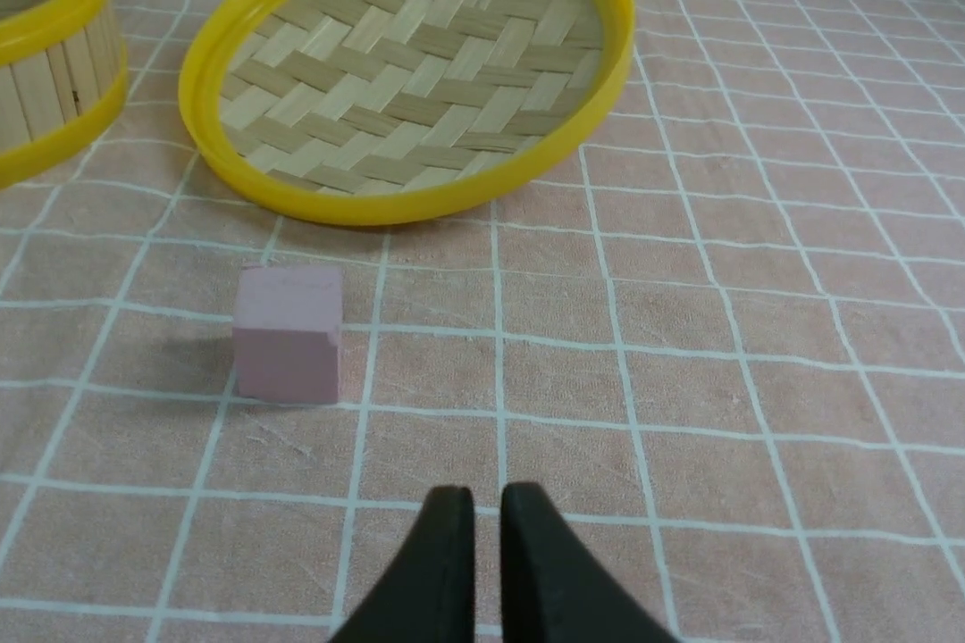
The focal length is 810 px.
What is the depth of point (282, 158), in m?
0.385
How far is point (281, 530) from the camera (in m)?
0.245
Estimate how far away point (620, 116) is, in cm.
45.9
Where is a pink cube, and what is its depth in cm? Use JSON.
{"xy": [289, 297], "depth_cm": 27.1}
